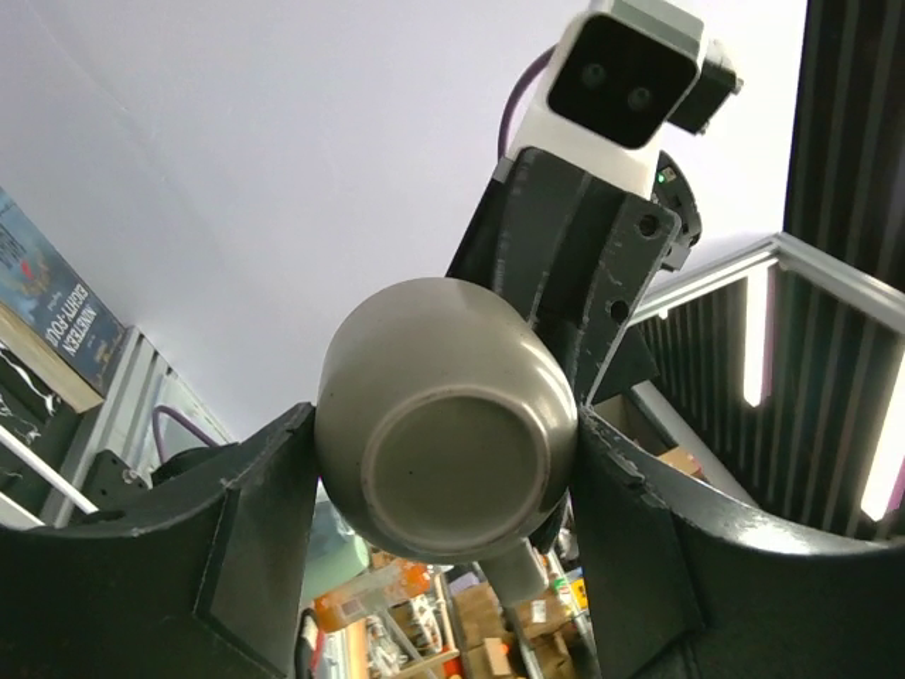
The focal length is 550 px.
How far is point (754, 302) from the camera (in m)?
3.160
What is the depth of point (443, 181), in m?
0.695
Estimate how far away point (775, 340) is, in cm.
320.3
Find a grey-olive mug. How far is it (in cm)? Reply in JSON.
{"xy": [446, 425], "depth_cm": 10.8}
